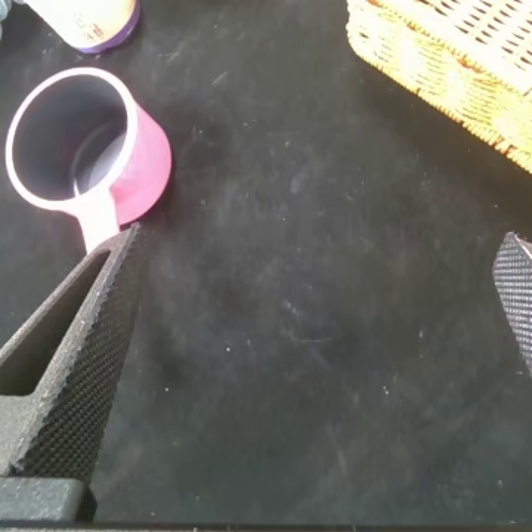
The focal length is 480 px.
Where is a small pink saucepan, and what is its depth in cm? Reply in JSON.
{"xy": [86, 142], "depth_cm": 34.4}
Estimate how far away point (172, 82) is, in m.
0.33
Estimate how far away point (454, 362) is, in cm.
25.1
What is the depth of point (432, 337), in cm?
25.6
